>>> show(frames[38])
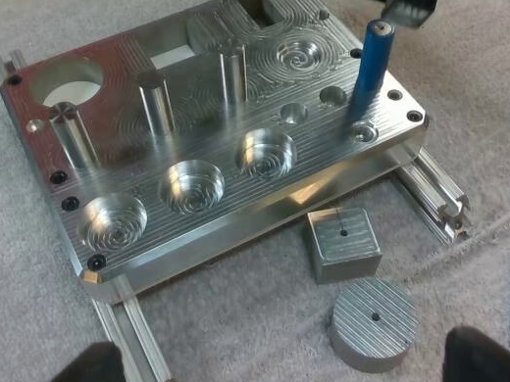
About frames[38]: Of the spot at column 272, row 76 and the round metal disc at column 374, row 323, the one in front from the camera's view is the round metal disc at column 374, row 323.
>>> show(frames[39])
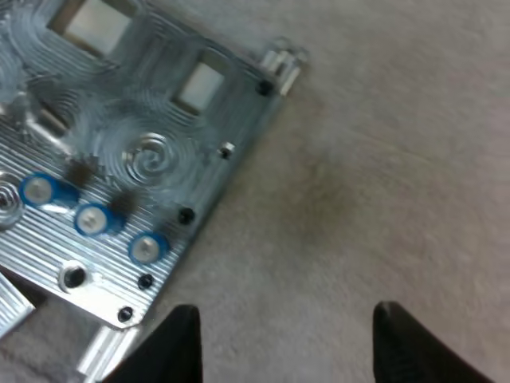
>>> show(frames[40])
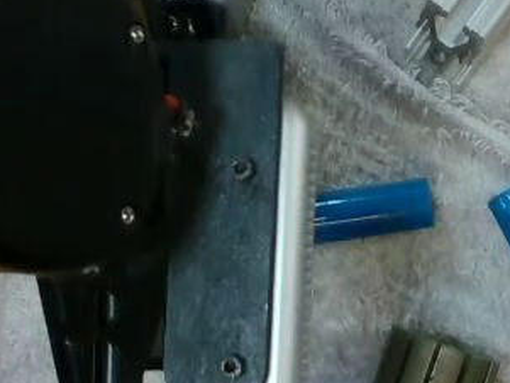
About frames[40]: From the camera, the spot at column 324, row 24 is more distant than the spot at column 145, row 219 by 7.0 inches.
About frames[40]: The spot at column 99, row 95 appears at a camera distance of 7.8 inches.
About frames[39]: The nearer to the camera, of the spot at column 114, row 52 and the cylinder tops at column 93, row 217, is the cylinder tops at column 93, row 217.
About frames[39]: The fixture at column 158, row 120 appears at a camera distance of 11.7 inches.
